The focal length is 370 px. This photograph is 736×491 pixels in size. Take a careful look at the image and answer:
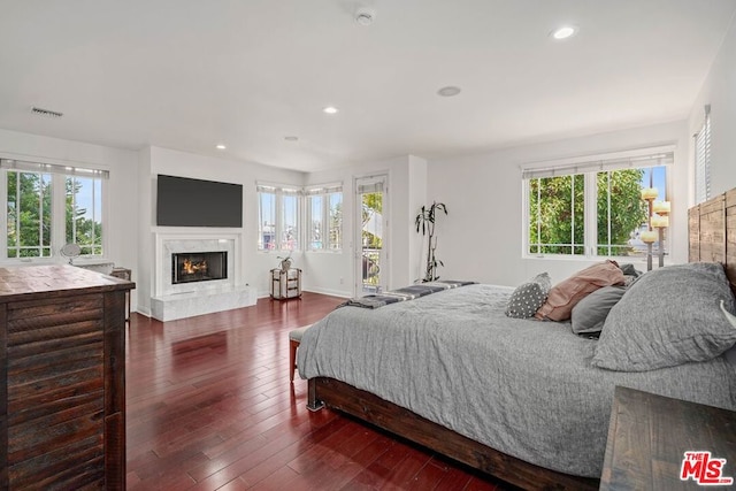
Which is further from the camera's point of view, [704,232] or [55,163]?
[55,163]

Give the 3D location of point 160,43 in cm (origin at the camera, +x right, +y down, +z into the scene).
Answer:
(-139, -135, 245)

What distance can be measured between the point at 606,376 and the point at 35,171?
21.0 feet

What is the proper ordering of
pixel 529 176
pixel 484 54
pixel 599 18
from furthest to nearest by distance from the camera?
pixel 529 176 → pixel 484 54 → pixel 599 18

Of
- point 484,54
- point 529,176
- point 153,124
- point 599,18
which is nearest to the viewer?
point 599,18

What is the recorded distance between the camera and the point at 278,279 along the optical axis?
6738 millimetres

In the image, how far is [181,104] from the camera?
3.59 meters

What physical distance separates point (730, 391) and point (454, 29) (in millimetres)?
2264

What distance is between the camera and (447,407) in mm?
1906

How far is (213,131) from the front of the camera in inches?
179

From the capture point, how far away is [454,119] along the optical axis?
4.02m

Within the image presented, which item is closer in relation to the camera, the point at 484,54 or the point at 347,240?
the point at 484,54

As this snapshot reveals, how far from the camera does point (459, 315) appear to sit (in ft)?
7.50

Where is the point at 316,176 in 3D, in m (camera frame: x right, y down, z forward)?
(-1.03, -1.39, 7.43)

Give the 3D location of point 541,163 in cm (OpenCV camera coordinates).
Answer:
(235, -111, 499)

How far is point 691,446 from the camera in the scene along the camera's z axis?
0.94 metres

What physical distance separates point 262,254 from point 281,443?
16.9 feet

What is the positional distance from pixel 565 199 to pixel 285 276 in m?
4.67

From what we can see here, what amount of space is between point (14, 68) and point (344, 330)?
324 cm

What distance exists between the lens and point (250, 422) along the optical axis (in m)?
2.41

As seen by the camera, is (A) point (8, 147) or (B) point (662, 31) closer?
(B) point (662, 31)

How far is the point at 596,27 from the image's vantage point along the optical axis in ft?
7.42

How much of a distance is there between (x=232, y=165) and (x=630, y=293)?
610 cm
